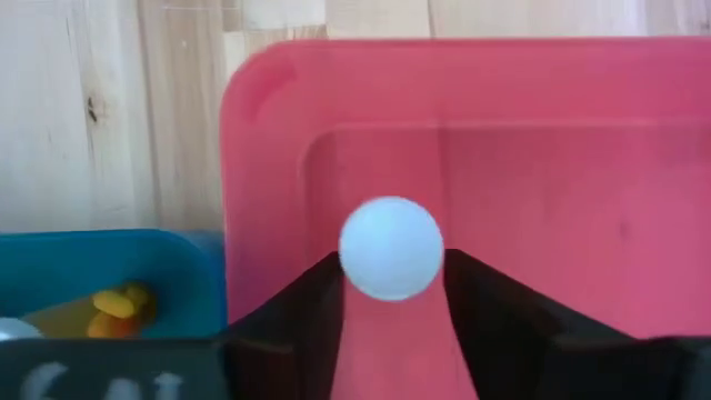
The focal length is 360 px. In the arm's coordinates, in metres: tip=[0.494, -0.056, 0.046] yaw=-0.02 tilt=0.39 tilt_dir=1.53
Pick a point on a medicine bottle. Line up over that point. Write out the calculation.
Medicine bottle: at (390, 248)
Going straight down, the gripper lands at: (391, 266)
Gap right in the picture ≈ -0.002 m
Gap up in the picture ≈ 0.007 m
Picture right, in the arm's axes = (cos(yaw), sin(yaw)) = (cos(-0.02), sin(-0.02)) = (1.000, -0.020)
Picture up, in the arm's axes = (-sin(yaw), cos(yaw)) = (0.020, 1.000)
Move = gap right * picture right + gap up * picture up = -0.002 * (1.000, -0.020) + 0.007 * (0.020, 1.000) = (-0.002, 0.007) m
New position = tip + move = (0.494, -0.056) + (-0.002, 0.007) = (0.492, -0.049) m
Length of the move = sqrt((-0.002)^2 + 0.007^2) = 0.007 m
Lined up already (within 0.02 m)? 0.007 < 0.02, so yes
